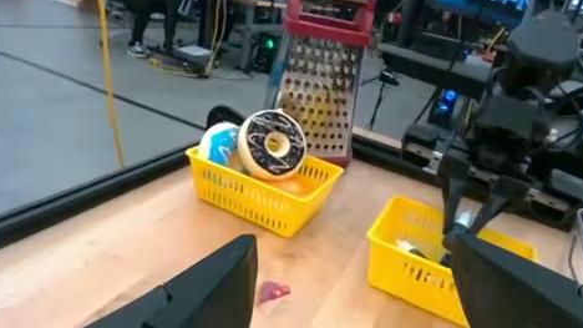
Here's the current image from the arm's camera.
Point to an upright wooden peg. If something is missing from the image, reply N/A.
N/A
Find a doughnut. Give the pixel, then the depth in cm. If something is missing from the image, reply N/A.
column 273, row 146, 46.9 centimeters
